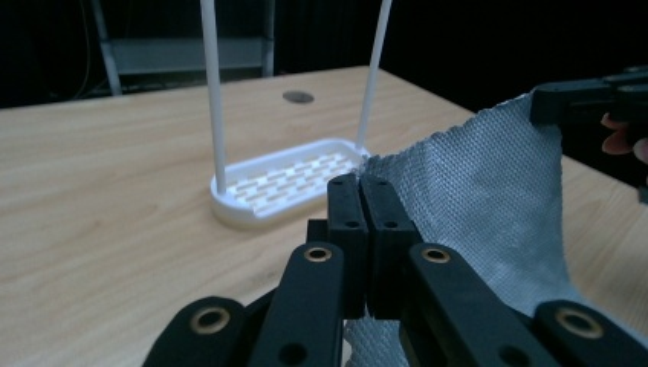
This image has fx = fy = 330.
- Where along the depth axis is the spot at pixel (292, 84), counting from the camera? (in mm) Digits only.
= 557
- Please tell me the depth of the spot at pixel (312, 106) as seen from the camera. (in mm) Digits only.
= 496
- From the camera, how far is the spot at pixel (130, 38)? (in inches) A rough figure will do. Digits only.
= 55
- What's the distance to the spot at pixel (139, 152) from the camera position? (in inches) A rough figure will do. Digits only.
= 14
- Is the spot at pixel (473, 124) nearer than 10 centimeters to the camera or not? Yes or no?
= No.
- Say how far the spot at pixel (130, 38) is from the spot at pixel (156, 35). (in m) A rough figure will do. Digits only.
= 0.35
